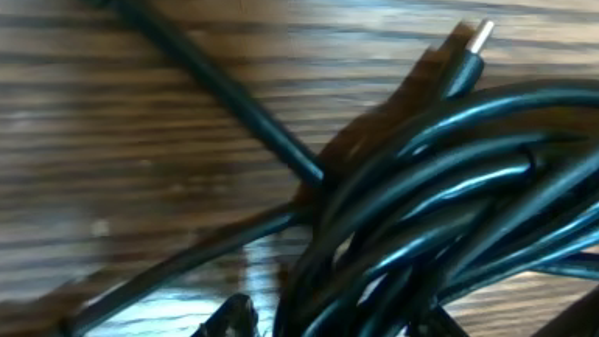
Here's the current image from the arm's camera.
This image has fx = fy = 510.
What's the range from the camera to the spot at pixel [302, 117]? A rough figure will do.
Approx. 4 inches.
Depth to the spot at pixel [285, 39], please. A rough figure will do.
Approx. 3 inches.
Give me the depth of the spot at pixel [112, 193]. A rough figure will do.
Approx. 4 inches.
What's the depth to the spot at pixel [58, 45]? A rough figure will do.
Approx. 3 inches.
From where this photo was taken, how far away is the spot at pixel [229, 39]? A rough figure will do.
Approx. 3 inches.
Taking depth into account, what's the distance between the spot at pixel [83, 73] and the spot at pixel [229, 39]? A rough figure will do.
Approx. 1 inch.
Depth of the spot at pixel [83, 73] from the viewer? A rough figure will do.
Approx. 3 inches.
Report the depth value at the spot at pixel [279, 33]. A rough figure will do.
Approx. 3 inches.
